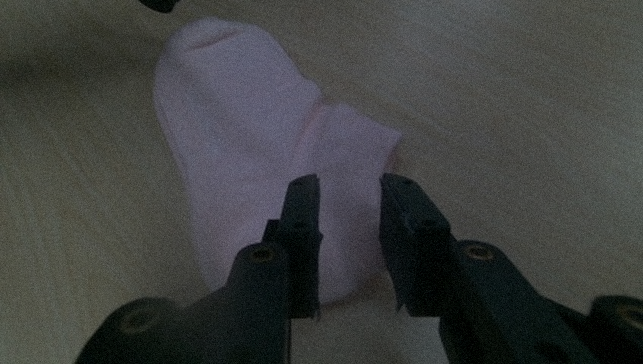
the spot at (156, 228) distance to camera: 145mm
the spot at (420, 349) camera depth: 111mm
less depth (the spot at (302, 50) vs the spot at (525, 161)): The spot at (525, 161)
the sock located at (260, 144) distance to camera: 151mm
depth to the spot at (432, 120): 164mm
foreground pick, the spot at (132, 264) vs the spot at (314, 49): The spot at (132, 264)
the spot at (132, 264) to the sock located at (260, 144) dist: 74mm
